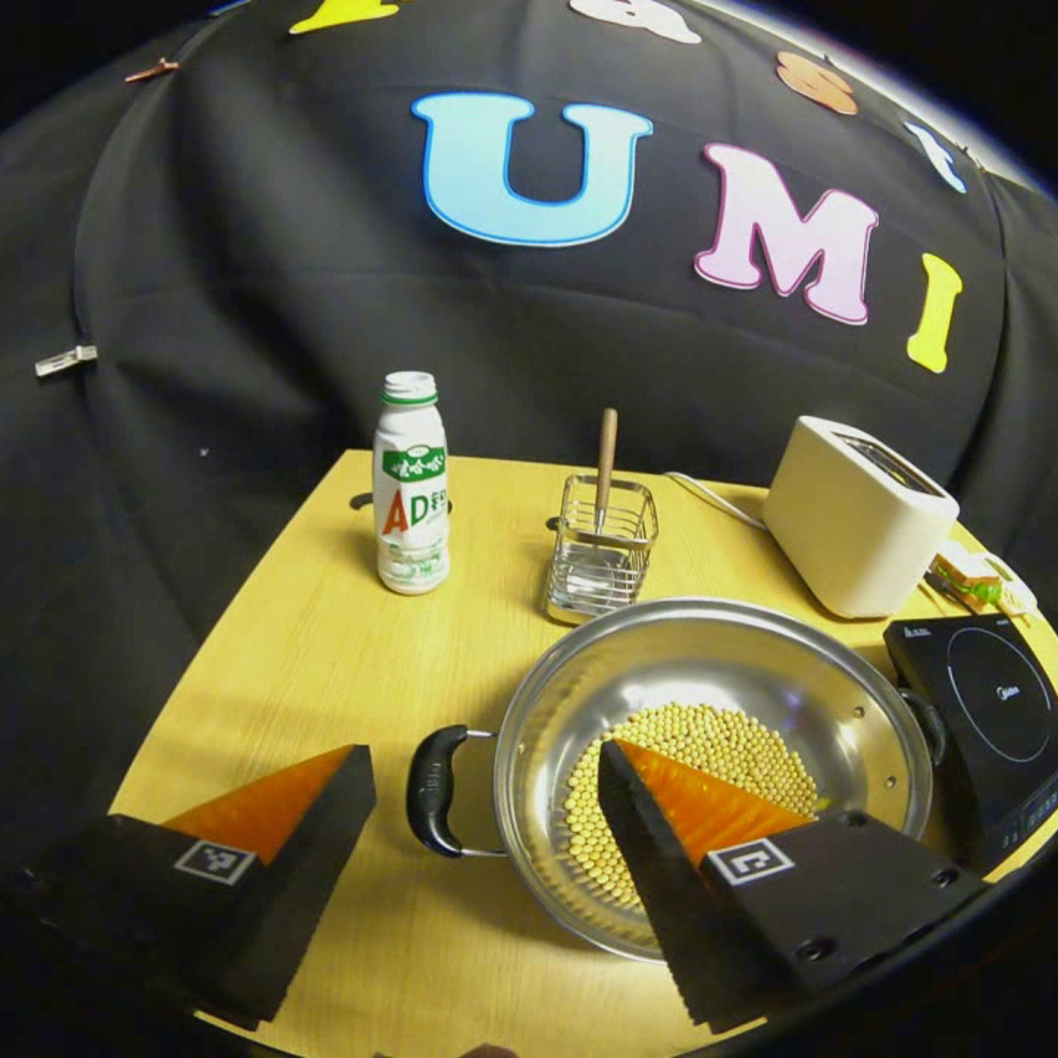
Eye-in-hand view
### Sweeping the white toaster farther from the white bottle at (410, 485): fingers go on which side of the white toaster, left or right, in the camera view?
left

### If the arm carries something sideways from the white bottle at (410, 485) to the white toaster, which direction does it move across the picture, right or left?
right

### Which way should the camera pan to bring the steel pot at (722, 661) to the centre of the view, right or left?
right

